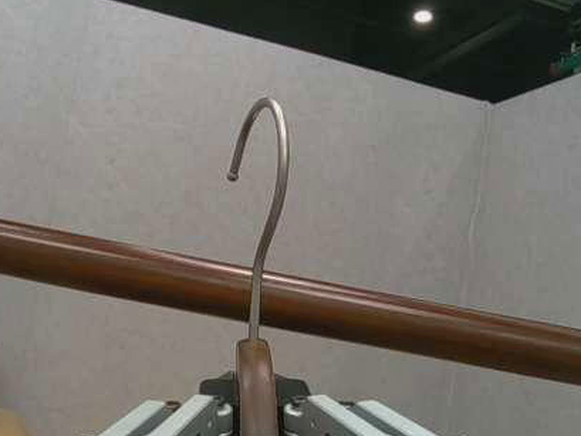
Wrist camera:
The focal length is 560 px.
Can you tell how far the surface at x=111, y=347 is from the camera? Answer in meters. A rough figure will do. 0.92 meters
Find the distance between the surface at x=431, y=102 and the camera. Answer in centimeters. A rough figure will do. 112 centimeters
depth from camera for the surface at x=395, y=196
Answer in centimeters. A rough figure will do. 108 centimeters
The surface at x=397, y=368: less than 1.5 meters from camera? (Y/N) Y
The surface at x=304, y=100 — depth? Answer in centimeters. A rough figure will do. 103 centimeters
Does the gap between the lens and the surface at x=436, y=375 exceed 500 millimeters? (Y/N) Y
